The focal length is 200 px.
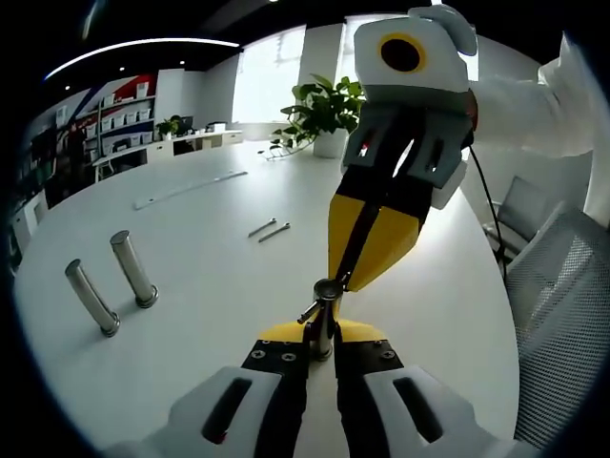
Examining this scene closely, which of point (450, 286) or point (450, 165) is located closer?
point (450, 165)

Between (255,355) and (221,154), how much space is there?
836 millimetres

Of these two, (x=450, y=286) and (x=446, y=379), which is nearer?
(x=446, y=379)

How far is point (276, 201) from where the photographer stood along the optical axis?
33.1 cm

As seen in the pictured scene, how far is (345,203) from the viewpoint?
0.361 feet

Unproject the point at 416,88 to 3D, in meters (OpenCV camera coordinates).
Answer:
(0.060, -0.089, 0.090)

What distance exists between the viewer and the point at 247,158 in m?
0.638

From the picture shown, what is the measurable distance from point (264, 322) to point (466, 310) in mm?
191

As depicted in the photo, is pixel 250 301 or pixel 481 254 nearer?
pixel 250 301

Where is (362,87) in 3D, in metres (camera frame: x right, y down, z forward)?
(0.031, -0.103, 0.113)

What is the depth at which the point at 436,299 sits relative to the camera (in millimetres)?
169

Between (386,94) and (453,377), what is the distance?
0.209 m

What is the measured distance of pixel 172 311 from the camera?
124 millimetres

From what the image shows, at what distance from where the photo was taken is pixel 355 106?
656 millimetres

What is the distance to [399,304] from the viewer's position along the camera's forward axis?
0.533ft

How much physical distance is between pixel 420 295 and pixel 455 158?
0.441 ft

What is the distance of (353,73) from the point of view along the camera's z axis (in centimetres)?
198.3

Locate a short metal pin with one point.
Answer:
[308, 313]
